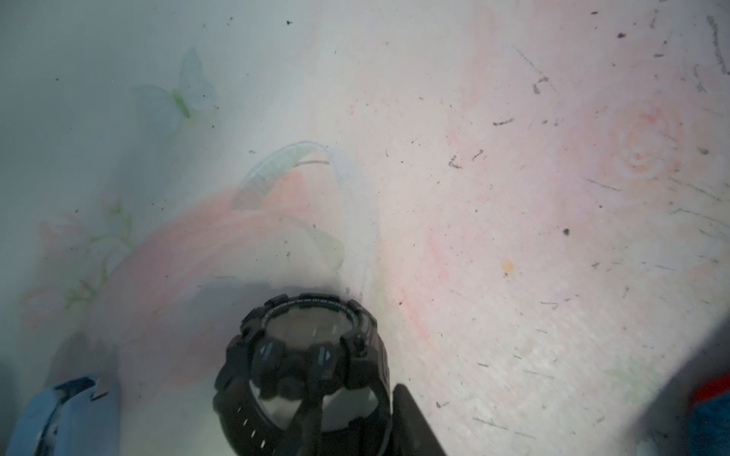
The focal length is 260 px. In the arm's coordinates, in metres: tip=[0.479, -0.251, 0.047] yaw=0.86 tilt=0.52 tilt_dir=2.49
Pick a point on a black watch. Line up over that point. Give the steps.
Black watch: pixel (304, 367)
Spot straight below the gripper: (359, 356)
Offset right in the picture ≈ -0.018 m
Offset up in the picture ≈ 0.011 m (measured parallel to the ground, though from here the point appears below the landing spot)
Picture right, in the arm's axes = (cos(yaw), sin(yaw)) = (cos(0.86), sin(0.86)) = (0.652, 0.758)
Picture up, in the arm's axes = (-sin(yaw), cos(yaw)) = (-0.758, 0.652)
Move = offset right × picture right + offset up × picture up = -0.018 × (0.652, 0.758) + 0.011 × (-0.758, 0.652) = (-0.020, -0.006) m
Goal = tip + move = (0.479, -0.251) + (-0.020, -0.006) = (0.459, -0.257) m
Distance to move = √((-0.020)² + (-0.006)²) = 0.021 m
Lined up already (within 0.02 m)? 0.021 ≥ 0.02, so no
